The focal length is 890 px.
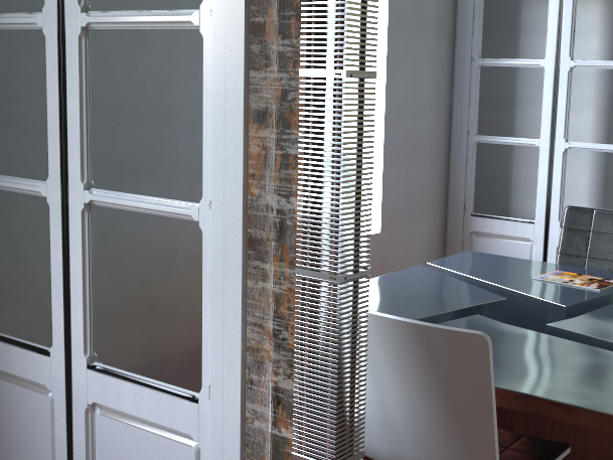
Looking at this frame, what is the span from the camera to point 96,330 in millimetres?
2340

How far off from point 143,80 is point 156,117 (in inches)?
3.8

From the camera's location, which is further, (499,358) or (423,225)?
(423,225)

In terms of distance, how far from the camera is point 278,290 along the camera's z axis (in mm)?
1885

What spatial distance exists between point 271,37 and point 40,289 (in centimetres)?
106

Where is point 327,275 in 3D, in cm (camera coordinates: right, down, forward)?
(4, 9, 176)

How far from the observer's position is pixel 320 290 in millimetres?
1781

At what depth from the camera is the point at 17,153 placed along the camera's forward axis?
246 centimetres

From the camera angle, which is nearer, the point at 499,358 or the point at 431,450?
the point at 431,450

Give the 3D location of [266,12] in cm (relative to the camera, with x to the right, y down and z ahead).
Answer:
(-8, -44, 182)

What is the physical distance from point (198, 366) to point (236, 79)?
0.68m

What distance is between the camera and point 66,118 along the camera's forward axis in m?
2.29

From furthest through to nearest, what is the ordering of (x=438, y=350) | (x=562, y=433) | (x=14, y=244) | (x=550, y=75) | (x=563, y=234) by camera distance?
(x=550, y=75) > (x=563, y=234) > (x=562, y=433) > (x=14, y=244) > (x=438, y=350)

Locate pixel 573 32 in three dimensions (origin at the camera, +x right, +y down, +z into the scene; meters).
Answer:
(1.41, -1.04, 4.59)

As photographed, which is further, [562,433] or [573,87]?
[573,87]

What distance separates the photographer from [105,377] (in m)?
2.31

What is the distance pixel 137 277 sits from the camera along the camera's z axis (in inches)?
87.2

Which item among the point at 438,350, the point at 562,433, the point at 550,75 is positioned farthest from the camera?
the point at 550,75

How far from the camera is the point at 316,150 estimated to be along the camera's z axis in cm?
176

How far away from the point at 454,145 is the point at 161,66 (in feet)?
10.6

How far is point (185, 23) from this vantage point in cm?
200

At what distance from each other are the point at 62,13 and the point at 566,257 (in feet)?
8.82

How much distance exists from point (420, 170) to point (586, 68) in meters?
1.11
